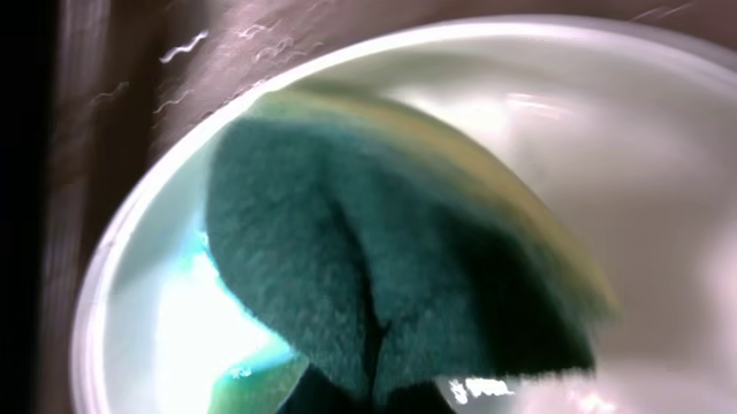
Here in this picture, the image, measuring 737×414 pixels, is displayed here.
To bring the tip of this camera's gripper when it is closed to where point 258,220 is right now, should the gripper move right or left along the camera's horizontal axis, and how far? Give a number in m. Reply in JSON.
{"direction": "left", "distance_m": 0.027}

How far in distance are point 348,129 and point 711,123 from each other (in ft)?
0.282

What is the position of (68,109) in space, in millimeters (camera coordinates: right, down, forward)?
(-72, -24, 89)

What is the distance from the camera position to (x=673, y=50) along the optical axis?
0.270 ft

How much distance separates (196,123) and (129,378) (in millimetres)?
77

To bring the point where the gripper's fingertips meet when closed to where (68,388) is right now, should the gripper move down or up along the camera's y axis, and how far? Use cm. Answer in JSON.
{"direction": "down", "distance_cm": 1.8}

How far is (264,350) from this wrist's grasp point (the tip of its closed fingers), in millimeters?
31

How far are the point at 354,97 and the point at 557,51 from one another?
1.87 inches

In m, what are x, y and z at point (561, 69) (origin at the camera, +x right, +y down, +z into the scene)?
(0.044, -0.032, 0.086)

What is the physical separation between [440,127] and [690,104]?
0.059 meters

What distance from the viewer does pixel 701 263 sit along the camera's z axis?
0.315 feet

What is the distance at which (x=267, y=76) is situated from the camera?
0.087 meters

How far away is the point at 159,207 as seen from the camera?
0.318 ft

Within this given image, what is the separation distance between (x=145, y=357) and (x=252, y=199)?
2.33 inches

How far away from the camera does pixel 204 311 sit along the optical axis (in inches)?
4.13

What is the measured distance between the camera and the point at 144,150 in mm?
91

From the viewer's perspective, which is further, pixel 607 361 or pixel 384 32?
pixel 607 361

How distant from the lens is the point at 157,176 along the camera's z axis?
0.094 meters

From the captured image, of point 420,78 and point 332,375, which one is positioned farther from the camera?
point 420,78

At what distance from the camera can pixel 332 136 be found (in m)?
0.088

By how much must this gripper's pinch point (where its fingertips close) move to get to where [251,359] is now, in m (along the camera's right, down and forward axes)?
(-0.033, 0.010, 0.012)

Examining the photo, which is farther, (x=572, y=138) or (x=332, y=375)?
(x=572, y=138)

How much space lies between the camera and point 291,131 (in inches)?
3.51

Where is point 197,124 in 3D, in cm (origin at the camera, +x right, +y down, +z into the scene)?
(-4.2, -2.0, 9.0)
